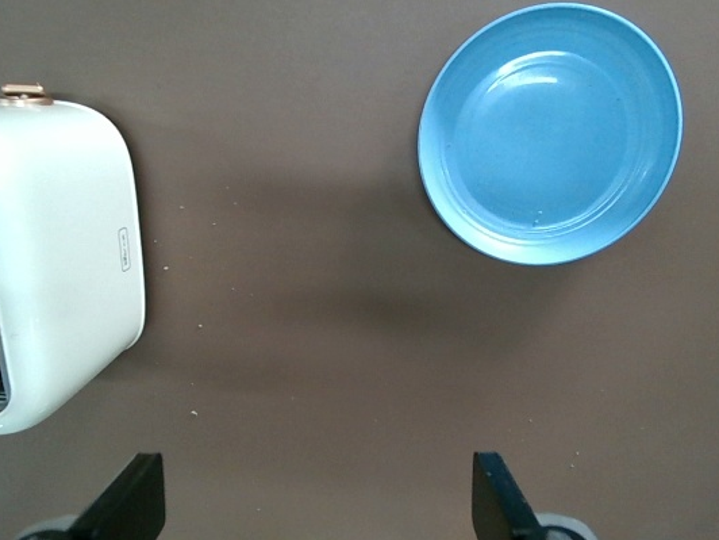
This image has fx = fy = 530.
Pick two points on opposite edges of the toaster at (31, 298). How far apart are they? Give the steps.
Real size ≈ 25.8 cm
Edges: (31, 85), (31, 426)
Size in pixels = 426 - 85 = 341 px
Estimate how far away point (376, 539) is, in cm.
57.7
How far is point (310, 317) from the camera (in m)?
0.497
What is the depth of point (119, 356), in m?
0.529
